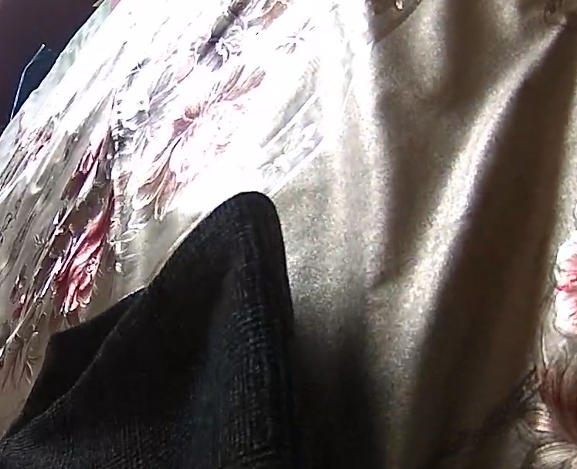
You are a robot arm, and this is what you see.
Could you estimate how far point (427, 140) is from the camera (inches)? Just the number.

7.5

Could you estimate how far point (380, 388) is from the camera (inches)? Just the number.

5.9

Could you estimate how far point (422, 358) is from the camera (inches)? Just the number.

5.7

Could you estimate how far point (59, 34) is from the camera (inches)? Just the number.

78.3

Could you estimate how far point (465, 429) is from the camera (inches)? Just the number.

5.1

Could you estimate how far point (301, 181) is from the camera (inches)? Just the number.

9.3

